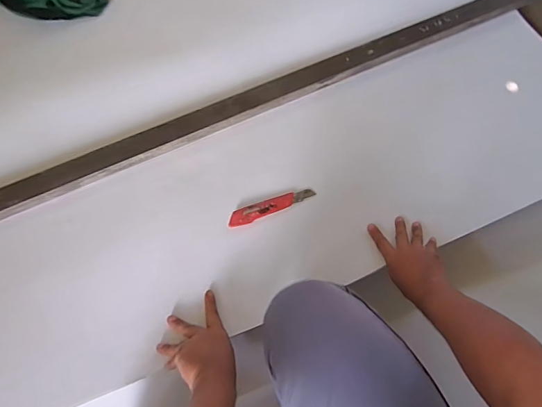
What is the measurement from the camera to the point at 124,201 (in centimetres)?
87.7

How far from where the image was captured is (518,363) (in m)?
0.389

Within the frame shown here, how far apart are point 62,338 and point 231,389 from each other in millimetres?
442

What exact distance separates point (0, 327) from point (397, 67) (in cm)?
92.9

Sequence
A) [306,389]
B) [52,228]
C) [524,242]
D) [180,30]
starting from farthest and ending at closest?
[180,30]
[52,228]
[524,242]
[306,389]

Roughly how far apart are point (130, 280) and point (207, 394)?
0.442 metres

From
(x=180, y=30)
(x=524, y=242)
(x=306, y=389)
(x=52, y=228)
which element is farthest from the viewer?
(x=180, y=30)

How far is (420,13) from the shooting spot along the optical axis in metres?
0.922

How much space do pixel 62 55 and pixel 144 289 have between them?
520mm

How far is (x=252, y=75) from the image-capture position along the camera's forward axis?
1009mm

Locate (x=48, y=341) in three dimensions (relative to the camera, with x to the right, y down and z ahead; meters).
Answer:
(-0.416, 0.261, 0.849)

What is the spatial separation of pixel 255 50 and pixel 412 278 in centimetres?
66.0

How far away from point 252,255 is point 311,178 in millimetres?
186

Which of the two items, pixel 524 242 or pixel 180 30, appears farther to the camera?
pixel 180 30

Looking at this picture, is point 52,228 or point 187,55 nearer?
point 52,228

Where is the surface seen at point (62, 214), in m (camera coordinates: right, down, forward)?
(-0.395, 0.021, 0.850)

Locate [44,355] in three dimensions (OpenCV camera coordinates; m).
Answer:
(-0.421, 0.285, 0.845)

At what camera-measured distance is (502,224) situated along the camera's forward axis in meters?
0.788

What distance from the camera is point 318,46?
3.242 ft

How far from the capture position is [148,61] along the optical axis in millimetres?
966

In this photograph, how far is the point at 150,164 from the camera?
862 mm

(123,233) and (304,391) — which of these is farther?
(123,233)

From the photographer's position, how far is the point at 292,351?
0.550m
